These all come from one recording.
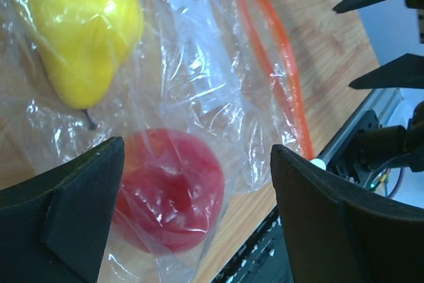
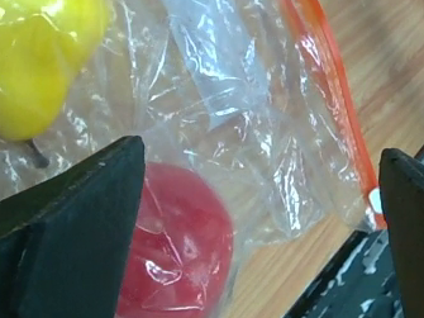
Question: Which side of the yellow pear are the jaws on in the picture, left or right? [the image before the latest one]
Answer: Right.

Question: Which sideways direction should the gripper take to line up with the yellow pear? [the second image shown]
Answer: Left.

